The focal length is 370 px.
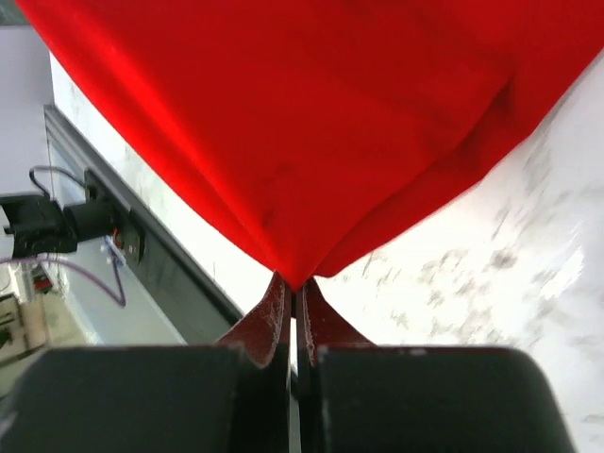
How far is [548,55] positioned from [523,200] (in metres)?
0.071

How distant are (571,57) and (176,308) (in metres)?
0.506

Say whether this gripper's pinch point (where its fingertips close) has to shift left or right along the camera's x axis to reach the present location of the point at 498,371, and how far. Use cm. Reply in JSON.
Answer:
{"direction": "right", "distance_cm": 2.0}

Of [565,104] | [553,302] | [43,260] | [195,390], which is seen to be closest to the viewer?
[195,390]

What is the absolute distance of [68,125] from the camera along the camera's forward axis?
2.137ft

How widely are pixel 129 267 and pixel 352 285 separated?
445 mm

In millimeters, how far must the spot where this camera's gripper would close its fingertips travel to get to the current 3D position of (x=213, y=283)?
320

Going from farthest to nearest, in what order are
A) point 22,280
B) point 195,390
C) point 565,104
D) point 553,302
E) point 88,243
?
1. point 22,280
2. point 88,243
3. point 553,302
4. point 565,104
5. point 195,390

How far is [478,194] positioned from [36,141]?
862 mm

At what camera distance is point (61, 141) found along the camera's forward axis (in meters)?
0.684

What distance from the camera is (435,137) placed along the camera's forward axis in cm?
19.4

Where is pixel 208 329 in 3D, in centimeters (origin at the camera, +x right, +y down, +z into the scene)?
(-12.0, 13.3, 47.8)

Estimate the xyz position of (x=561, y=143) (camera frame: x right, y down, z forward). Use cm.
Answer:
(12.8, -4.1, 17.9)

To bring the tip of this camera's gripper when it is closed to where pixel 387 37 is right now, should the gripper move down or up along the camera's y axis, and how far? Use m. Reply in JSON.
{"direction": "up", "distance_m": 0.121}

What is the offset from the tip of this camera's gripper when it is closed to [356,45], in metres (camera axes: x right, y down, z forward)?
(0.031, -0.116, 0.043)

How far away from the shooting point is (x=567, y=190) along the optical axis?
18.2 centimetres

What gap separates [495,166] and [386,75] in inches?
3.07

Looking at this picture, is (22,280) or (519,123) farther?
(22,280)

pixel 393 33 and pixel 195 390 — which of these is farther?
pixel 393 33

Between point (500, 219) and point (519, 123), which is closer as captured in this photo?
point (519, 123)

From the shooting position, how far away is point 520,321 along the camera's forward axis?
0.702 feet

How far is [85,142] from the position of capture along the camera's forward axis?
24.29 inches

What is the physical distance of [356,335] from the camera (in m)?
0.081

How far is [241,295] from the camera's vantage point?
41.0 centimetres

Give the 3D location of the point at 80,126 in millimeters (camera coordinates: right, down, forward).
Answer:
(-369, -169, 614)

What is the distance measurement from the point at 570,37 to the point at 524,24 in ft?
0.067

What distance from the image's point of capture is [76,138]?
0.633m
